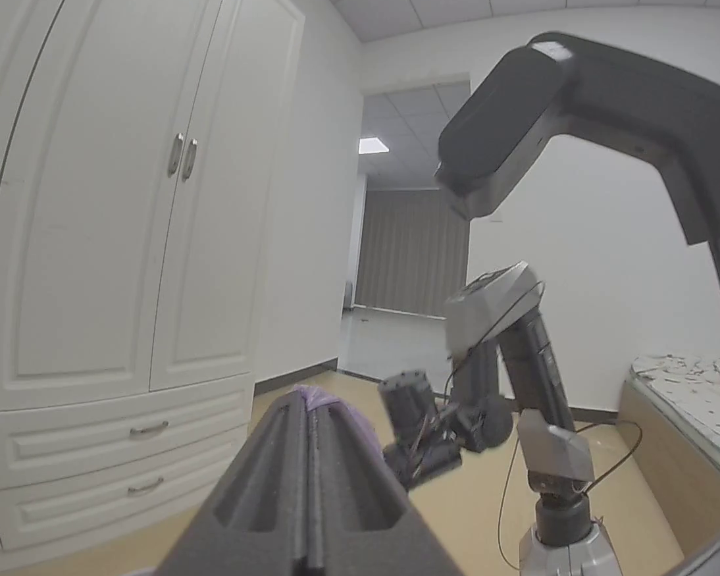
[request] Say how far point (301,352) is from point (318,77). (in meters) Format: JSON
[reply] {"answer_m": 1.978}
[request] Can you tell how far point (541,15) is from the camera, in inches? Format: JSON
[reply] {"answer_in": 77.0}
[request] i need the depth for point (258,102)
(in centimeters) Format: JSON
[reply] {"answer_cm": 93.2}
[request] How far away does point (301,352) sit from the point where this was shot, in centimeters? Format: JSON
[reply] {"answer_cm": 240.5}
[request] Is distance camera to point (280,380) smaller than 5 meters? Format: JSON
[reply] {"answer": true}
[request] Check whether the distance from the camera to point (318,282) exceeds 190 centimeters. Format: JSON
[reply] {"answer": true}
